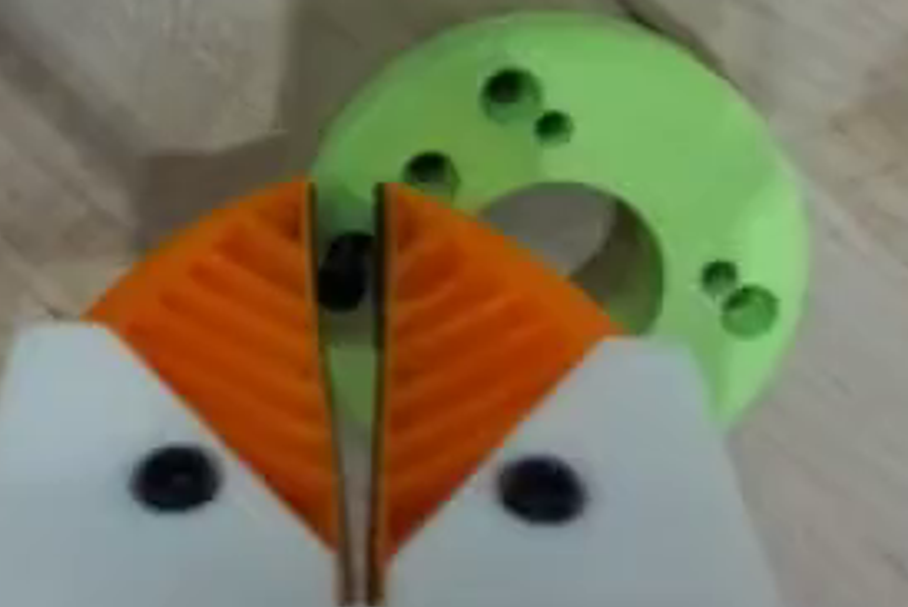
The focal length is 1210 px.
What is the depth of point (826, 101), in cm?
21.7
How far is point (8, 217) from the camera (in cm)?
22.1
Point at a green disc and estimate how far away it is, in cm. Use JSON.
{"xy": [541, 97], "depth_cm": 19.5}
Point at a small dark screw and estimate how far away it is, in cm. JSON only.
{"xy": [541, 485], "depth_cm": 13.5}
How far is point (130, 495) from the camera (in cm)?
14.4
